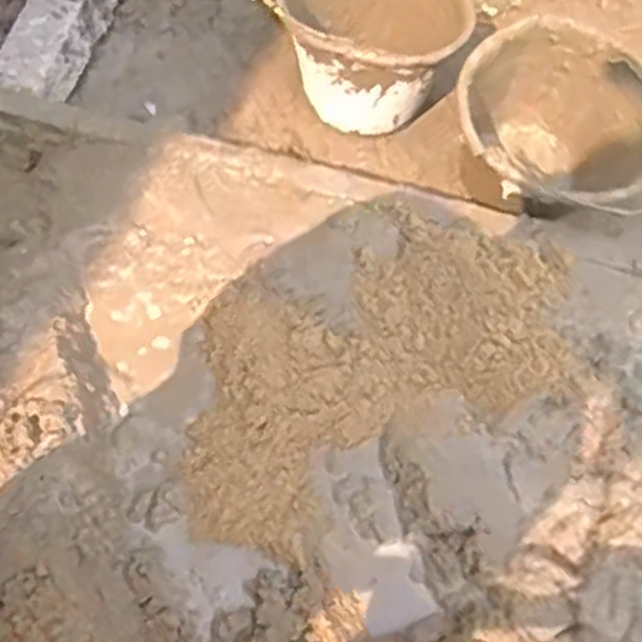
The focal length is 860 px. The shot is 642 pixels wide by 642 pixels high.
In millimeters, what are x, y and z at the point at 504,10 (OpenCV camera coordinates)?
(339, -574, 1610)

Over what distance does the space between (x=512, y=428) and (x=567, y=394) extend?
8.3 centimetres

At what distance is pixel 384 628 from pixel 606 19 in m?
1.199

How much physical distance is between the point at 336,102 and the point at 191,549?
71.6 centimetres

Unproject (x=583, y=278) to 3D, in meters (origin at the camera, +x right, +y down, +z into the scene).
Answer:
(0.360, -0.058, 1.197)

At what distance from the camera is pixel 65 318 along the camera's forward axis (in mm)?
1115

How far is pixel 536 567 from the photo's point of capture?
101.5 cm

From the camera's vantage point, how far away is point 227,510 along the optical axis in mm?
1031

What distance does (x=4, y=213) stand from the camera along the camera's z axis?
1251 millimetres

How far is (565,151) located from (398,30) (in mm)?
346

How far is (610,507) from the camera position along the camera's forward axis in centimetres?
106.7

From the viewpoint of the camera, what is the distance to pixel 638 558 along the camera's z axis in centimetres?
102.6

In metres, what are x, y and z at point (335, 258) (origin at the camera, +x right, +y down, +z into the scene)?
(0.019, -0.086, 1.193)

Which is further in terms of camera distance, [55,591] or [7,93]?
[7,93]

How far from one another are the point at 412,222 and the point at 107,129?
1.568 feet

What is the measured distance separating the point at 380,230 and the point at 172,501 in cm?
47.0

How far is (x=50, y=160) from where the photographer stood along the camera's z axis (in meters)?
1.292

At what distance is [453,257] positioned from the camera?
1.177 metres

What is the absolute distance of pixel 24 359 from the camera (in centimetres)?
107.2

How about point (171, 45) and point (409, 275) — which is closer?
point (409, 275)

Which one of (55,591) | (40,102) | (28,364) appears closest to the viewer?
(55,591)

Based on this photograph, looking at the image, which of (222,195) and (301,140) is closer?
(222,195)

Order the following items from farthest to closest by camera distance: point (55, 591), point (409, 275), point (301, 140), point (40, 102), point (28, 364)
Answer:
1. point (301, 140)
2. point (40, 102)
3. point (409, 275)
4. point (28, 364)
5. point (55, 591)
